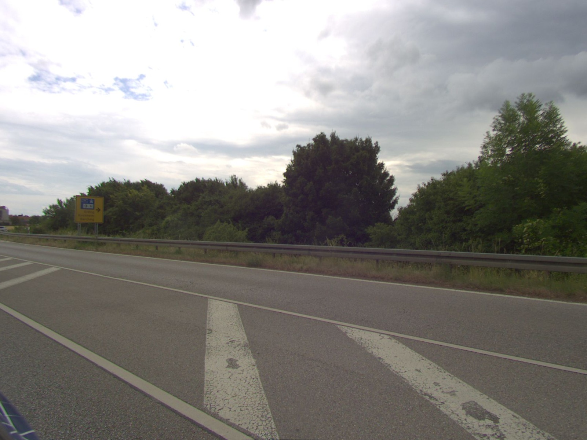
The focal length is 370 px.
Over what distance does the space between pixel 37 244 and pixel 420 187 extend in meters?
28.0

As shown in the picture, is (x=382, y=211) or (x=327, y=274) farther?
(x=382, y=211)

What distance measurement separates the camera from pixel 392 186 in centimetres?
2410

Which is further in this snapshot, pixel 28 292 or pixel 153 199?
pixel 153 199

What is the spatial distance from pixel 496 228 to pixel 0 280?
48.3 ft

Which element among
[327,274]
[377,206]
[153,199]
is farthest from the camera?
[153,199]

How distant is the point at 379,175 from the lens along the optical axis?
24.0 meters

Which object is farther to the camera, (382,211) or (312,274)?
(382,211)

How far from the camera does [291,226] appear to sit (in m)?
25.2

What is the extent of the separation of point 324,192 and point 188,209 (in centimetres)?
1575

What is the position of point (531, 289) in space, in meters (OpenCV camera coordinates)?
(4.70, 1.33, 7.32)

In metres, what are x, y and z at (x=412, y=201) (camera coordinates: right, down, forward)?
(4.63, -0.72, 14.37)

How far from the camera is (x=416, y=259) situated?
368 inches

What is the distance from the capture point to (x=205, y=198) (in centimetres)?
3432

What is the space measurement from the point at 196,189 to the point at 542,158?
107 ft

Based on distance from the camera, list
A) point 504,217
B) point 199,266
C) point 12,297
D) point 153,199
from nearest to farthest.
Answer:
point 12,297 < point 504,217 < point 199,266 < point 153,199

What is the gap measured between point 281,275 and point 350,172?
16138 millimetres

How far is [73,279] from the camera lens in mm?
9954

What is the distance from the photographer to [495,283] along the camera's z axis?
7.84 metres

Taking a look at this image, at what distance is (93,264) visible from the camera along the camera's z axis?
14.0 meters

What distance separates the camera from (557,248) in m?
9.82

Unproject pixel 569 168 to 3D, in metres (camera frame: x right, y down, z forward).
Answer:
(7.16, -1.31, 9.59)

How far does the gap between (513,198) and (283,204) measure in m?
16.7
